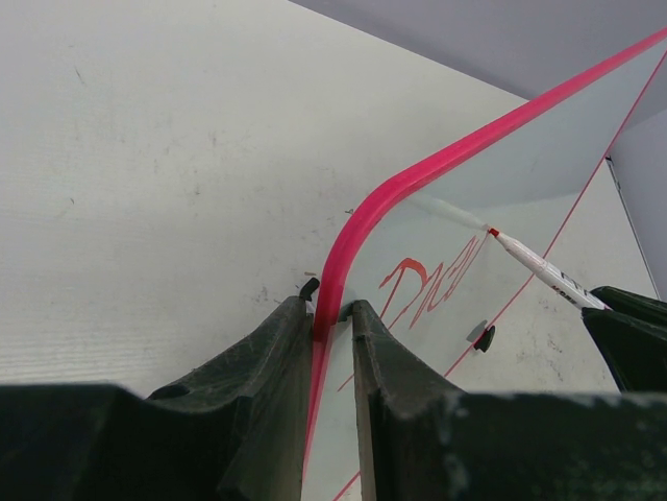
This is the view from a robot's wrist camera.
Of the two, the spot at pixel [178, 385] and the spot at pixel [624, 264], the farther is the spot at pixel [624, 264].
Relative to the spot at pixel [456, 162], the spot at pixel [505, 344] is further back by 38.6 centimetres.
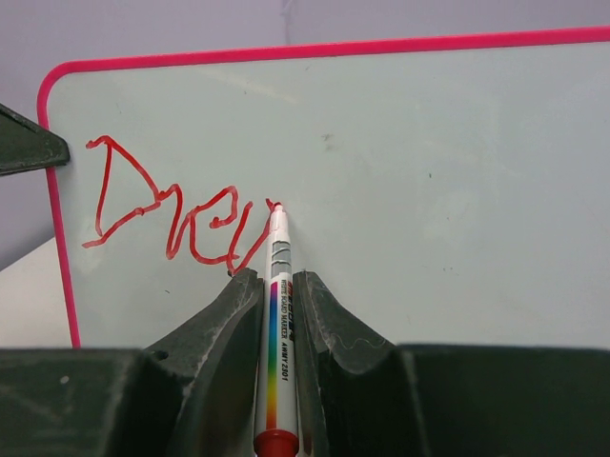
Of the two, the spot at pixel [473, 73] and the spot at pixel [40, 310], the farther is the spot at pixel [40, 310].
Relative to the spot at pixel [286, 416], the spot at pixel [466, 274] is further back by 10.7 centimetres.
